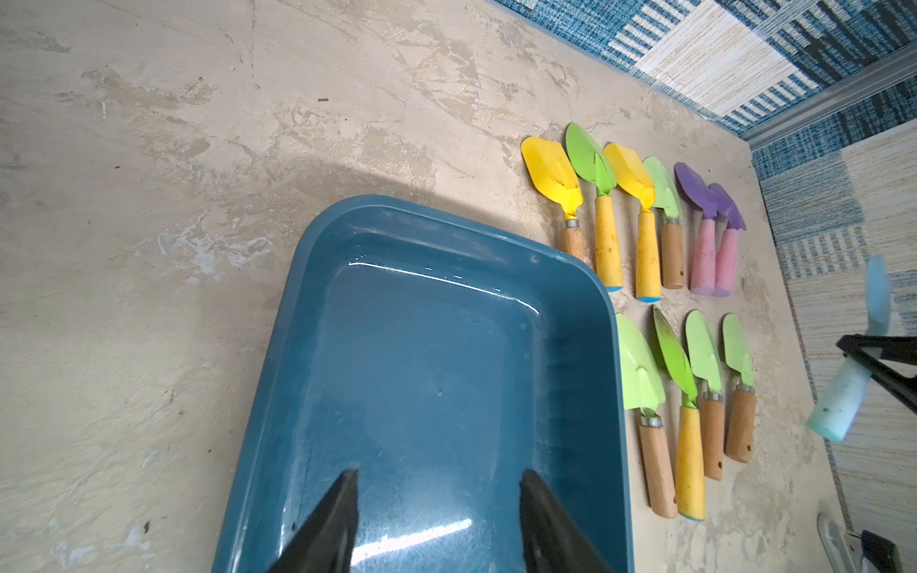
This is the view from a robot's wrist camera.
**Question:** How far forward along the tool axis does the yellow shovel seen at column 552, row 174 sit relative to the gripper's fingertips?
**Answer:** Close to 275 mm.

**Question:** Sideways, where's the yellow shovel seen at column 552, row 174 compared to the fingertips?
**Answer:** Something like 110 mm right.

**Question:** Identify whether the handle seen at column 606, row 229 is left or right of the gripper in the image.
**Answer:** Easy: right.

**Question:** Is it an upward or downward move in the gripper's image to point at the yellow shovel seen at column 552, row 174?
**Answer:** Go up to aim at the yellow shovel seen at column 552, row 174.

